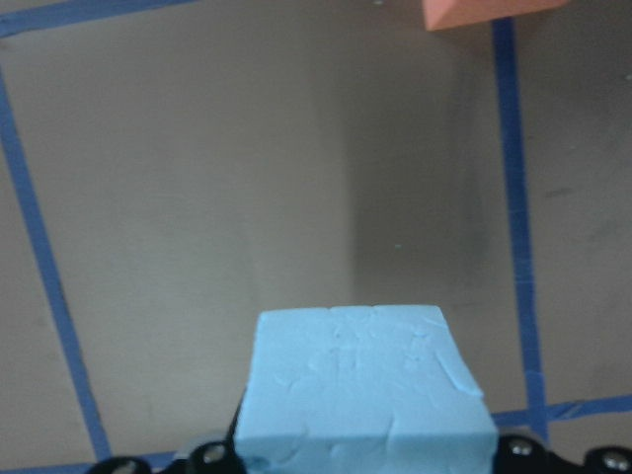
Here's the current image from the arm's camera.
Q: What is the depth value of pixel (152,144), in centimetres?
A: 22.5 cm.
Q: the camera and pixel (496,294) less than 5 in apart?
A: No.
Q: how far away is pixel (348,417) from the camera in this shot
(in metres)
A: 0.110 m.
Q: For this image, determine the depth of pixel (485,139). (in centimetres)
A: 21.8 cm.
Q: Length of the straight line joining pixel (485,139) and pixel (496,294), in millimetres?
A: 78 mm.
